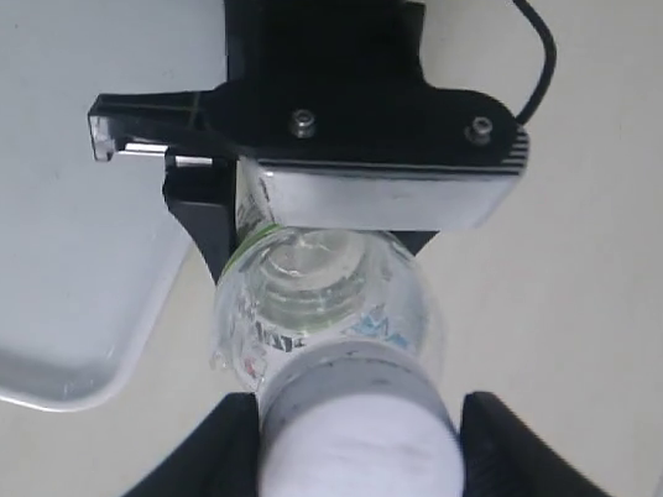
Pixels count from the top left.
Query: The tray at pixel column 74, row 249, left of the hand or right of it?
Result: left
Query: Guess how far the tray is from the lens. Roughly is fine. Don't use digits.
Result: three hundred three millimetres
